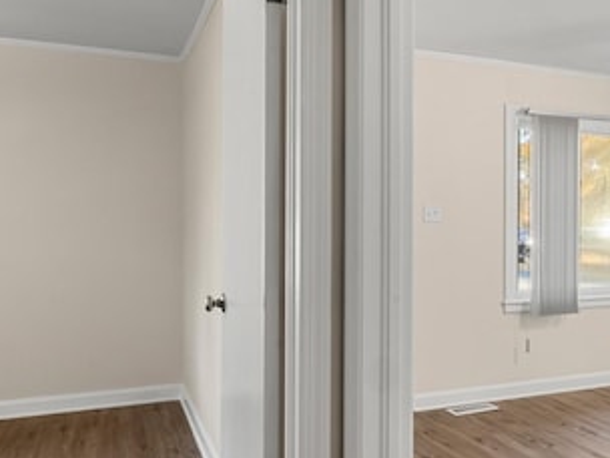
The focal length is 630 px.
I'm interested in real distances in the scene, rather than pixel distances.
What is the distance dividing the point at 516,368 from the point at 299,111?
3.59 m

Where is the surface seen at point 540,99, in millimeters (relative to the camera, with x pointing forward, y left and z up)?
(4374, -1724, 944)

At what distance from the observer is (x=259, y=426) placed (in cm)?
160

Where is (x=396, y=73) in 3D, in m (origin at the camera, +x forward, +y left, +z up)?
(1.32, -0.20, 0.33)

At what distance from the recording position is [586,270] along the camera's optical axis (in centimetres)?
469

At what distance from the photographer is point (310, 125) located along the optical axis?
1356mm

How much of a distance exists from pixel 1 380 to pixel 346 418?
354 centimetres

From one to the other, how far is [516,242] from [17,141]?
335cm

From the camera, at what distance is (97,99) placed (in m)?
4.39

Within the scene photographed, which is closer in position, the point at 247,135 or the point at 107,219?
the point at 247,135

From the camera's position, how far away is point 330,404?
4.56ft

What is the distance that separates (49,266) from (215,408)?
184 cm

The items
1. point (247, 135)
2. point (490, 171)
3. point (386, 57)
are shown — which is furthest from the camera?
point (490, 171)

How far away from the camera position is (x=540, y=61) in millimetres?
4224

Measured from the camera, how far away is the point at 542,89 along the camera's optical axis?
14.3 ft

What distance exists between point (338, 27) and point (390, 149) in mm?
293

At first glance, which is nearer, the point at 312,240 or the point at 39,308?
the point at 312,240

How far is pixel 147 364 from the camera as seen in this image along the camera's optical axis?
4515mm

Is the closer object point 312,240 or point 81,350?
point 312,240

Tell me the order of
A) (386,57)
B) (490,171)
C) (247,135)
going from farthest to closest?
(490,171)
(247,135)
(386,57)

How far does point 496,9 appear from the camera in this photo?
128 inches

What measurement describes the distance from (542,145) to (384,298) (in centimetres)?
343

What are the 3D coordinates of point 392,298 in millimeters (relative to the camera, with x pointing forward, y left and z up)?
(1322, -190, -146)
